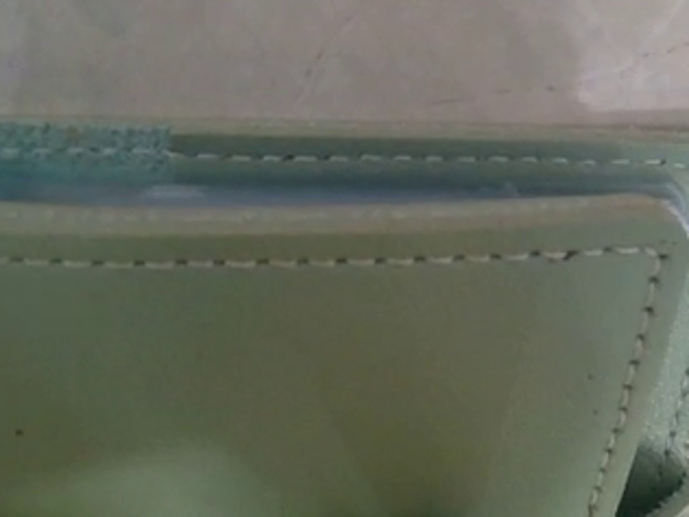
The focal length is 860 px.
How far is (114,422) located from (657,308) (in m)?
0.048

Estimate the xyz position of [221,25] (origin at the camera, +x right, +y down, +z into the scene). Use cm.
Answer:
(-1.1, -2.0, 7.7)

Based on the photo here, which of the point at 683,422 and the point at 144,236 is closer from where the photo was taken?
the point at 144,236

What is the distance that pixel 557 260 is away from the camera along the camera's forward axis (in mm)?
67

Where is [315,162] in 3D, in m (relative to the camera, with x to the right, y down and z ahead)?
(-0.003, -0.009, 0.082)

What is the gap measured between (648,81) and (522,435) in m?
0.036

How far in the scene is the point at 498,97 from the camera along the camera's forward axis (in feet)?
0.265

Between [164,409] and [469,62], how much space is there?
0.136 feet

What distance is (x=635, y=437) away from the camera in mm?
79

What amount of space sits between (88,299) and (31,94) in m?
0.022

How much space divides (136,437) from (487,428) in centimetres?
3.2

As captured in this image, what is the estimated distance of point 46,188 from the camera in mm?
81

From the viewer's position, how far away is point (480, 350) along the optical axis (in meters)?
0.072

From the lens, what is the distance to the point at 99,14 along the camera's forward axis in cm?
7.6

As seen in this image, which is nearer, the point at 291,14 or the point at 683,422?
the point at 291,14

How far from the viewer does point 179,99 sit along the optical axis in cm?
8.0

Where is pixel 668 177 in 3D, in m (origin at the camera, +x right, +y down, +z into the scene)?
(0.032, -0.008, 0.083)

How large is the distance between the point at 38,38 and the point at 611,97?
0.173ft

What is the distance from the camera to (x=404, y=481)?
8.2 cm

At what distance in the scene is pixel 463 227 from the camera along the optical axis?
0.214 ft
